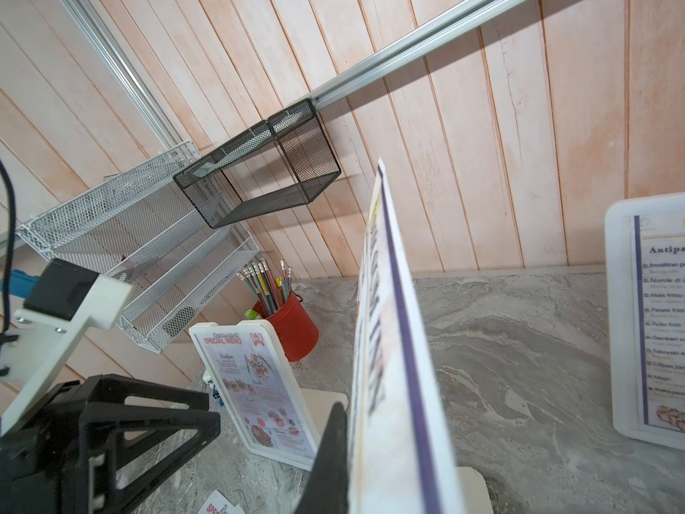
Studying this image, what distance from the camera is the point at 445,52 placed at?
0.400 metres

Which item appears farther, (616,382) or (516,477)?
(516,477)

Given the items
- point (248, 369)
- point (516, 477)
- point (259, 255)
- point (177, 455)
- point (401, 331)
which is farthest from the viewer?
point (259, 255)

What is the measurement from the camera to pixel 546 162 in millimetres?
411

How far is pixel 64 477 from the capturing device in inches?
6.45

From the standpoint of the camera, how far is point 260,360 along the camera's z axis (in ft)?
1.202

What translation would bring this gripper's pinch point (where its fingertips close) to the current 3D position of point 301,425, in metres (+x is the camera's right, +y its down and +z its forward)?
(-0.056, 0.154, 0.281)

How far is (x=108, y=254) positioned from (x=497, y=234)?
0.772m

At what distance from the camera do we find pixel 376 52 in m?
0.404

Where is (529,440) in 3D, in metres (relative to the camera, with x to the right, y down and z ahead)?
(0.208, 0.190, 0.314)

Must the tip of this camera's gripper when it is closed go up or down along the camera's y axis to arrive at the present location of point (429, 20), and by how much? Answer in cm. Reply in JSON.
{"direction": "up", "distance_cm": 32.6}

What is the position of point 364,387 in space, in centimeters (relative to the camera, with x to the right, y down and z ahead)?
(0.6, 3.2, 7.7)

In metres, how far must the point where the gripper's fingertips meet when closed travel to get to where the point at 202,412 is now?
0.157

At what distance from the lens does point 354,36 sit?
44.6 cm

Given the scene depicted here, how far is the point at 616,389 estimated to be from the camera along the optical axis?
267 mm

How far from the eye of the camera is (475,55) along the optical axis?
384 mm

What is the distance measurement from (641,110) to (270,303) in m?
0.606

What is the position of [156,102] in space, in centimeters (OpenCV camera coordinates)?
(-46.8, -36.4, 73.3)

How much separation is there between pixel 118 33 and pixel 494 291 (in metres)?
0.966

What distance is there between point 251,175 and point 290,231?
0.163 metres

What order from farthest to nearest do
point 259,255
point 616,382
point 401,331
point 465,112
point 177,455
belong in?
1. point 259,255
2. point 465,112
3. point 616,382
4. point 177,455
5. point 401,331

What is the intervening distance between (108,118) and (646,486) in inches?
40.86

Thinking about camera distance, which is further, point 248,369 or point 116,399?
point 248,369

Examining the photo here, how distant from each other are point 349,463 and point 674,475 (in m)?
0.368

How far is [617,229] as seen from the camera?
22.7 centimetres

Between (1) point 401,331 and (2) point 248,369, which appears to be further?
(2) point 248,369

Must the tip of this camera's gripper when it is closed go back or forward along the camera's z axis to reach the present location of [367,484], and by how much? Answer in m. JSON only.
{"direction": "back", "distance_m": 0.038}
